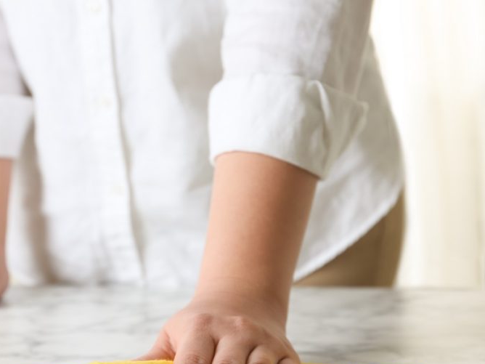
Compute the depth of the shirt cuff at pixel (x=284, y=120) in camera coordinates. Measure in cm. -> 101.1 cm
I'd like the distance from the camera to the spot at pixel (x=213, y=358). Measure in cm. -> 86.9 cm
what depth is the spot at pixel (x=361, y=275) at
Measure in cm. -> 134.5 cm
